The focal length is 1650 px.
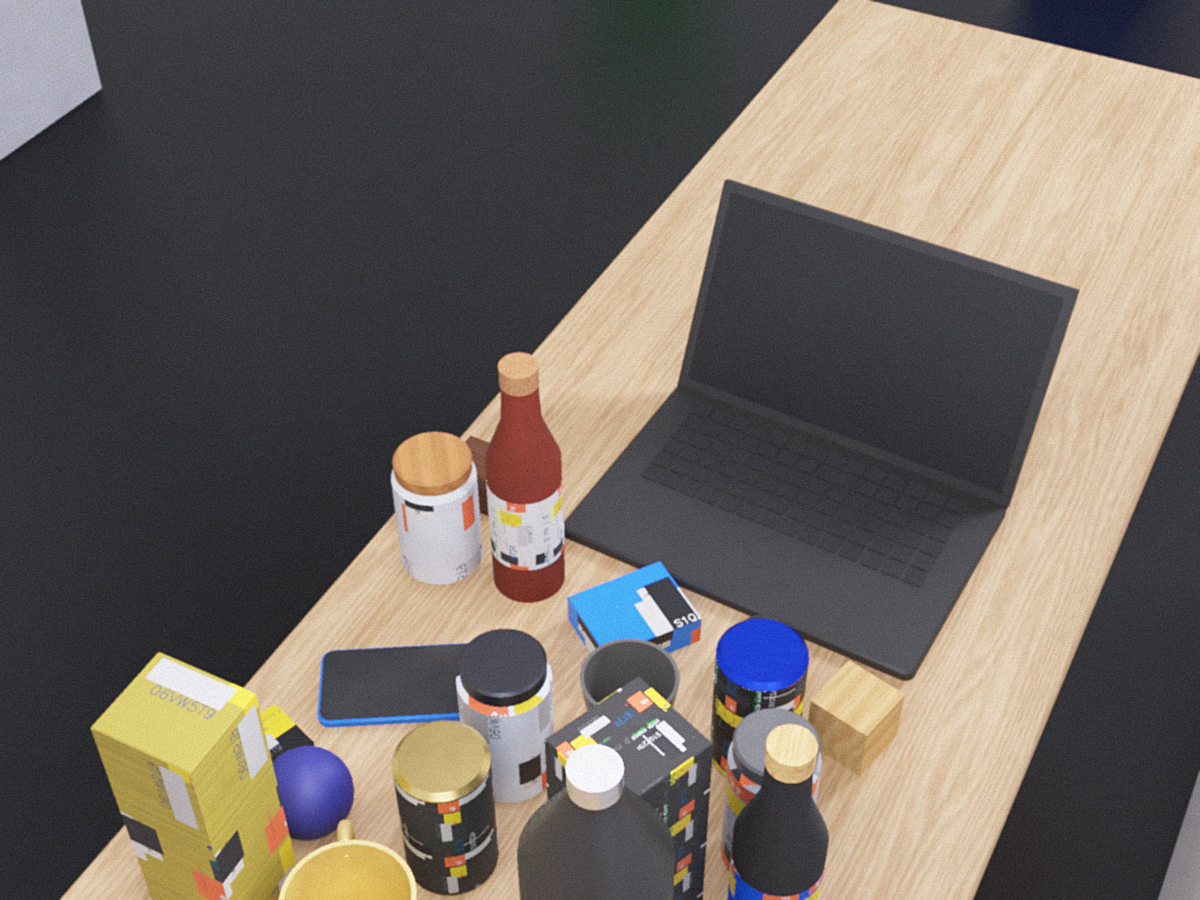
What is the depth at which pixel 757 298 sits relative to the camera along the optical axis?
1.479 m

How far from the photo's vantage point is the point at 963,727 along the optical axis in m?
1.265

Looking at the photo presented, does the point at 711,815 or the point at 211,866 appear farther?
the point at 711,815

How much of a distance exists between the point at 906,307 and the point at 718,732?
16.89 inches

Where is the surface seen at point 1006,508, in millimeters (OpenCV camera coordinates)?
(350, 50, 1421)

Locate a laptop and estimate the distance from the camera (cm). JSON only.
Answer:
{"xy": [835, 428], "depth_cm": 147.7}

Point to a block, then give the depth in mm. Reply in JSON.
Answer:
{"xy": [855, 717], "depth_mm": 1211}

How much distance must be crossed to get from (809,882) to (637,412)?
595mm

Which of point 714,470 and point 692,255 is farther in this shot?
point 692,255

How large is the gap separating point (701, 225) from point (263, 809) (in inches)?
34.46

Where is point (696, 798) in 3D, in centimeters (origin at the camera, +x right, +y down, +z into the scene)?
(6.0, 21.8, 103.0)

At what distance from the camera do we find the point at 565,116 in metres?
3.290

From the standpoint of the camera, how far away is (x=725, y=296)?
4.900 ft

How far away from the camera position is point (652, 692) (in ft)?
3.388

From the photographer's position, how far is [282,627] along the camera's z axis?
2324 millimetres

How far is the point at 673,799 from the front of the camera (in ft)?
3.311

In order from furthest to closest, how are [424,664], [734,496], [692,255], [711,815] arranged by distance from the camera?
[692,255], [734,496], [424,664], [711,815]

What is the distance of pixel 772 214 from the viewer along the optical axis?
145.1 centimetres

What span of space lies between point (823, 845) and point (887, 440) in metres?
0.516
